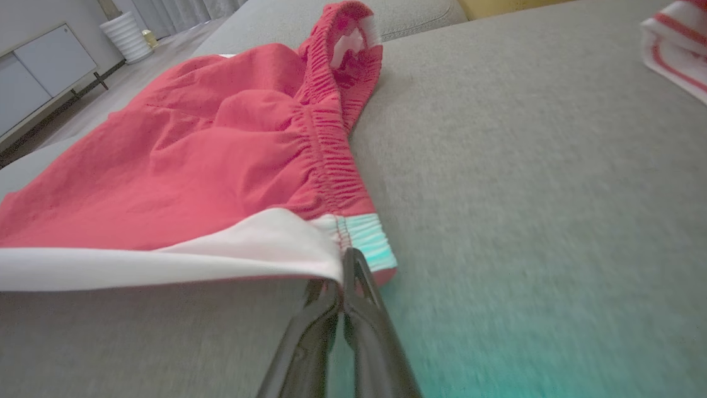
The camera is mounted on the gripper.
Identify the one closer to the camera: the spot at [459, 286] or the spot at [46, 323]. -> the spot at [459, 286]
Depth-wise, which is further back, the spot at [380, 147] or the spot at [475, 185]? -> the spot at [380, 147]
The spot at [549, 166] and the spot at [566, 41]: which is further from the camera? -> the spot at [566, 41]
